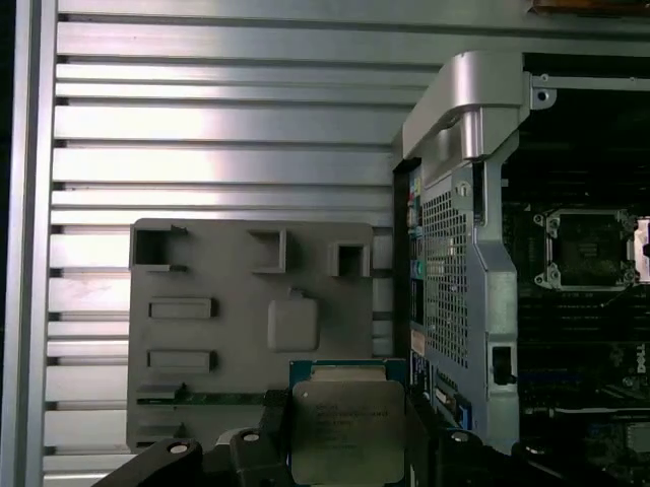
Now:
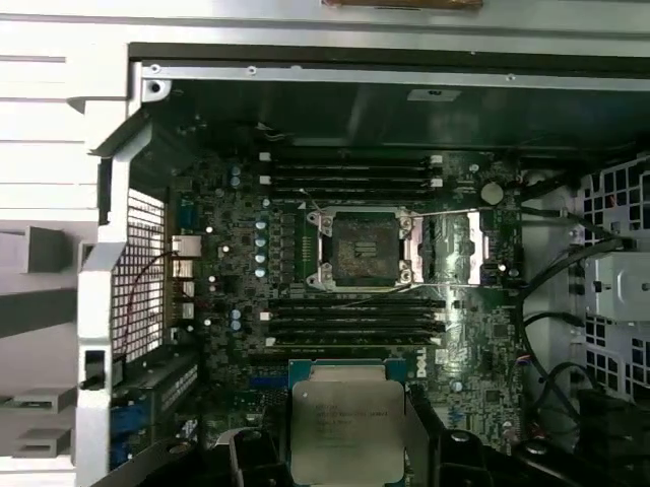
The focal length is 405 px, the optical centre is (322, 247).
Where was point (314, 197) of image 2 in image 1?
[538, 200]
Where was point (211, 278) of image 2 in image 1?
hidden
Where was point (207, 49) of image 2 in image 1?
[594, 60]
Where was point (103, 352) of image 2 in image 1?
[508, 348]
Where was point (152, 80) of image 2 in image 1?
[540, 89]
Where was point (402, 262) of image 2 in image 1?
[623, 262]
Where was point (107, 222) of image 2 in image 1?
[483, 223]
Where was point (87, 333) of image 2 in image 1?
[494, 329]
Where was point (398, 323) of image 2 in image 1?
[619, 320]
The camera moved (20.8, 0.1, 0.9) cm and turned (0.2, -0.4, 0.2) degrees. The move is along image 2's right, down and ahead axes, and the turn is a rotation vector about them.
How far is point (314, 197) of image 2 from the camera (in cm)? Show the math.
Same point in image 1: (538, 200)
Lens distortion: small
With the camera's turn undone = (538, 200) rotated by (-0.2, 0.4, -0.2) degrees = (541, 200)
Parallax in x = 541 - 314 = 227 px
Pixels from centre = 541 - 322 = 219 px
Depth = (focal length * move right - pixels from centre * move ahead) / parallax = (405 * 20.8 - 219 * 0.9) / 227 = (8424 - 197.1) / 227 = 8226.9 / 227 = 36.2 cm
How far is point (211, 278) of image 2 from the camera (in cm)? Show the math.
Same point in image 1: hidden, so can't triangulate
Depth by eye: about 33.9 cm
